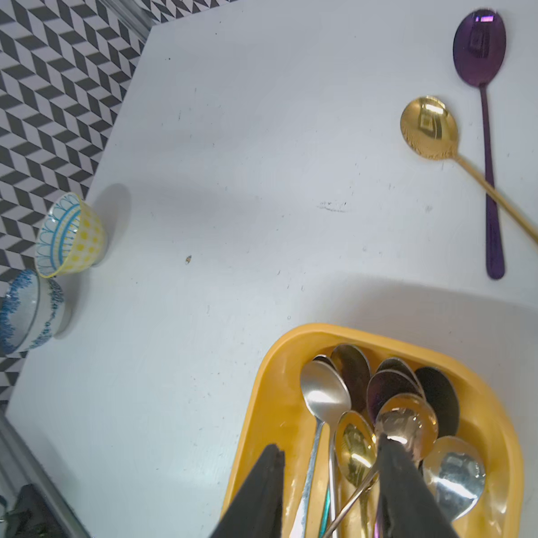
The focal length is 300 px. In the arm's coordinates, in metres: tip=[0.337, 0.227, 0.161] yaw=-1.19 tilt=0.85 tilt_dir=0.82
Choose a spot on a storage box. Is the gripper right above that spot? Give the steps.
Storage box: at (280, 373)
Going straight down, the gripper lands at: (384, 418)
Error right in the picture: about -0.078 m
Error up in the picture: about 0.024 m
Picture right, in the arm's axes = (cos(yaw), sin(yaw)) = (cos(-1.19), sin(-1.19)) = (0.372, -0.928)
Picture up, in the arm's axes = (-sin(yaw), cos(yaw)) = (0.928, 0.372)
Move = error right * picture right + error up * picture up = -0.078 * (0.372, -0.928) + 0.024 * (0.928, 0.372) = (-0.007, 0.081) m
Target = tip + move = (0.337, 0.227) + (-0.007, 0.081) = (0.330, 0.308) m
Length of the move = sqrt((-0.007)^2 + 0.081^2) = 0.081 m
Lined up (within 0.02 m)? 0.081 >= 0.02, so no
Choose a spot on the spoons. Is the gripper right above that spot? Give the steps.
Spoons: at (323, 395)
Going straight down, the gripper lands at: (384, 418)
Error right in the picture: about -0.047 m
Error up in the picture: about 0.010 m
Picture right, in the arm's axes = (cos(yaw), sin(yaw)) = (cos(-1.19), sin(-1.19)) = (0.372, -0.928)
Picture up, in the arm's axes = (-sin(yaw), cos(yaw)) = (0.928, 0.372)
Move = error right * picture right + error up * picture up = -0.047 * (0.372, -0.928) + 0.010 * (0.928, 0.372) = (-0.008, 0.047) m
Target = tip + move = (0.337, 0.227) + (-0.008, 0.047) = (0.329, 0.274) m
Length of the move = sqrt((-0.008)^2 + 0.047^2) = 0.048 m
Lined up (within 0.02 m)? 0.048 >= 0.02, so no
